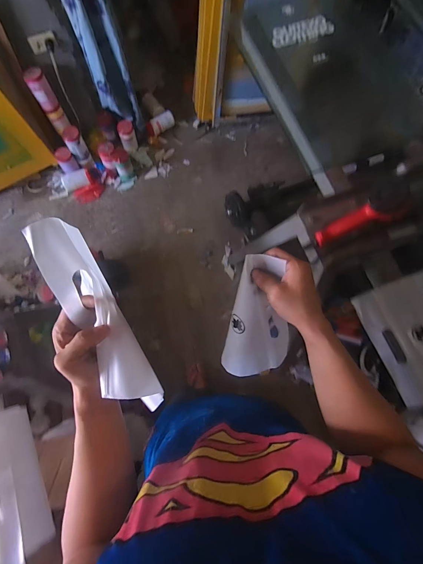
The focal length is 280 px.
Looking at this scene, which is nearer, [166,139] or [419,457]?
[419,457]

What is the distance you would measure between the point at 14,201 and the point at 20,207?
2.16 inches

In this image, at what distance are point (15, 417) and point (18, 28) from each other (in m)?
1.566

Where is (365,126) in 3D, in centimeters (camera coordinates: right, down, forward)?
(83.8, -85.0, 162.6)

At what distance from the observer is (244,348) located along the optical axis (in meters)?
0.501

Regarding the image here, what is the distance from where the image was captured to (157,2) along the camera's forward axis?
179.0cm

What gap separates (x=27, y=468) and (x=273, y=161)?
6.146ft

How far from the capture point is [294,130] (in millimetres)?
797

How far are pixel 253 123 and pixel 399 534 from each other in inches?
77.51

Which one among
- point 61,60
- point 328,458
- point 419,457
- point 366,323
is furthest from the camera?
point 61,60

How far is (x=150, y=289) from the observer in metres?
1.487

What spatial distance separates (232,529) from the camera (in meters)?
0.225

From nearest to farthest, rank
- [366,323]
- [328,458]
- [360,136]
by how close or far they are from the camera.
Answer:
[328,458] < [366,323] < [360,136]

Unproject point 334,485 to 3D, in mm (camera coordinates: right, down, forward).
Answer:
(112, 190, 260)

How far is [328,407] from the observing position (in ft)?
1.345

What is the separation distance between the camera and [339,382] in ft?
1.267

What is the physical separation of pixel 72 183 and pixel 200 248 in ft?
2.855

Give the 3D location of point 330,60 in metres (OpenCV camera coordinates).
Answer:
(0.618, -1.170, 1.562)

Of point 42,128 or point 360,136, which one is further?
point 360,136

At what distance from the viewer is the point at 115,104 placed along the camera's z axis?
5.090 feet

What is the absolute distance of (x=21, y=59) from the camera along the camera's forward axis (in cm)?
126.2

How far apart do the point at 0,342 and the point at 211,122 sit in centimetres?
167.5

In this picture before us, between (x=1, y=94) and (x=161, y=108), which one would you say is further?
(x=161, y=108)
